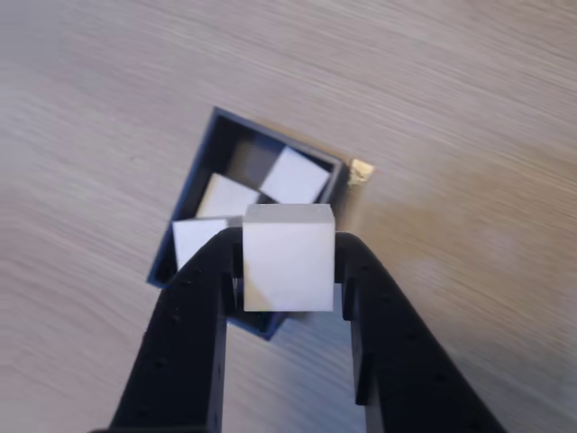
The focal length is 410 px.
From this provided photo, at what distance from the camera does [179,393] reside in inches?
2.62

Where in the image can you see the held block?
[286,257]

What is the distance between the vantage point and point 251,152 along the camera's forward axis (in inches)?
7.44

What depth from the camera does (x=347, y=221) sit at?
0.584 feet

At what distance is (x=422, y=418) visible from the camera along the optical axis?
6.0cm

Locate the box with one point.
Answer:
[201,157]

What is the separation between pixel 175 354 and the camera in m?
0.076

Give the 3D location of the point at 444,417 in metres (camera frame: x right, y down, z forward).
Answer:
(0.029, 0.038, 0.060)

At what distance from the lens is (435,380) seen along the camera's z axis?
6.8 cm

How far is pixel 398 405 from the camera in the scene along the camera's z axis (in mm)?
64

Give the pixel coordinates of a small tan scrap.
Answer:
(361, 170)

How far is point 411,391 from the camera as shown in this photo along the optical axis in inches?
2.61

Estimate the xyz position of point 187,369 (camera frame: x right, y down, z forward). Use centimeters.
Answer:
(-1.8, 3.1, 7.2)
